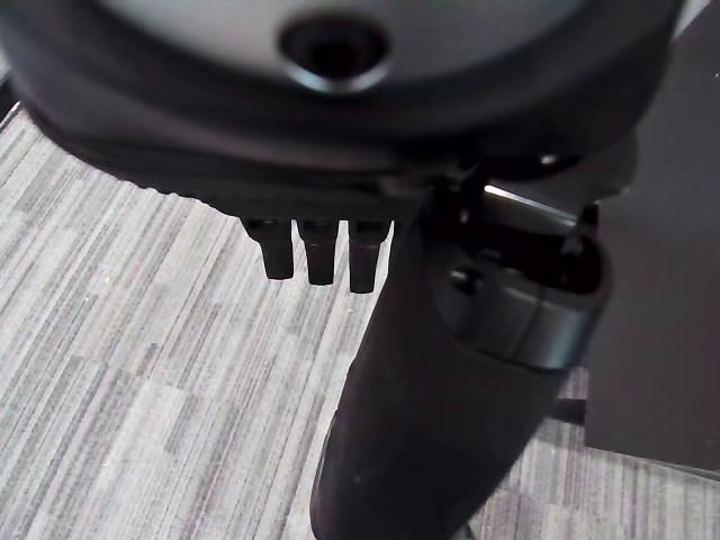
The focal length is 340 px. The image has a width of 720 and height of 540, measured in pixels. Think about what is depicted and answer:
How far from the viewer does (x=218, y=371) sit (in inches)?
23.15

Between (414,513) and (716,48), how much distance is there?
1.780 ft

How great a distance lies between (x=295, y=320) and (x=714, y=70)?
0.634 metres

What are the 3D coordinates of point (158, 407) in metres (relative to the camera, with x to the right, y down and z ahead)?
(-0.338, 0.211, 0.566)

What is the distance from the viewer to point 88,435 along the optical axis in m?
0.548

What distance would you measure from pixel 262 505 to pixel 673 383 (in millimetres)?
552

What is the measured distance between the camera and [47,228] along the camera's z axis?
2.152 feet

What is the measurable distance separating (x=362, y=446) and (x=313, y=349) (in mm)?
547

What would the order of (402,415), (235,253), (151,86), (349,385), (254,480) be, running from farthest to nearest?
(235,253) → (254,480) → (349,385) → (402,415) → (151,86)

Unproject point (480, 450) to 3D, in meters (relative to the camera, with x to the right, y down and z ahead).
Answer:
(0.022, 0.031, 0.062)

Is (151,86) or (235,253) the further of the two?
(235,253)

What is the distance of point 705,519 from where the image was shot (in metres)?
0.557

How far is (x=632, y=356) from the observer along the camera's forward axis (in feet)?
1.183

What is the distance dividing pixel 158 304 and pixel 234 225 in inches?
7.87

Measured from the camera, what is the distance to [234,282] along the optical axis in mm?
637

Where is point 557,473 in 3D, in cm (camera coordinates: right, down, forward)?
(32.6, 32.1, 57.0)

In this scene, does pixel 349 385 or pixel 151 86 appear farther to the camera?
pixel 349 385

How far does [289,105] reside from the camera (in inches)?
1.84

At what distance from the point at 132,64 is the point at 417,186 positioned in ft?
0.144

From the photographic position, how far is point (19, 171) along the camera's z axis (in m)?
0.693

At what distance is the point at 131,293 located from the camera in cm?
62.2

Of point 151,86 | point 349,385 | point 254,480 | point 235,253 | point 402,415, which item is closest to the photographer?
point 151,86

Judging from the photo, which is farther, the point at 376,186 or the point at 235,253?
the point at 235,253
